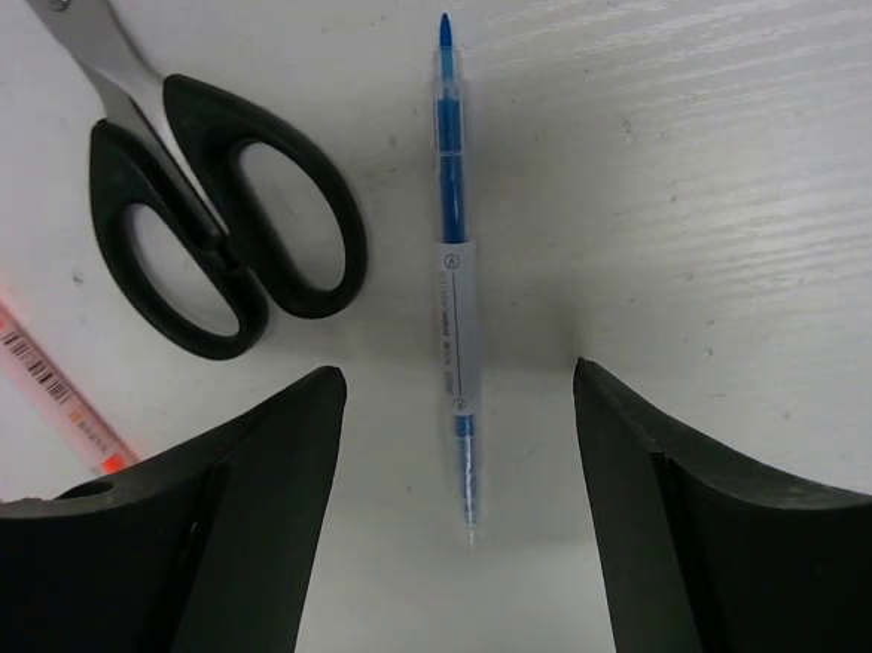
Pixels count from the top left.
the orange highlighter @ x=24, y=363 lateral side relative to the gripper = left
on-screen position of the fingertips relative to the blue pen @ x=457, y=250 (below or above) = below
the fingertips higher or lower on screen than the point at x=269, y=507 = higher
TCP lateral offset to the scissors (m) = 0.06 to the left
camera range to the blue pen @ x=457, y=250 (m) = 0.14
